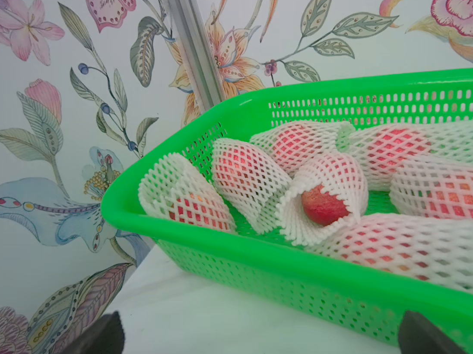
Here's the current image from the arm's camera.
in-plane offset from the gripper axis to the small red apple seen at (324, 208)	right by 45 mm, down by 31 mm
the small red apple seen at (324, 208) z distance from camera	207 mm
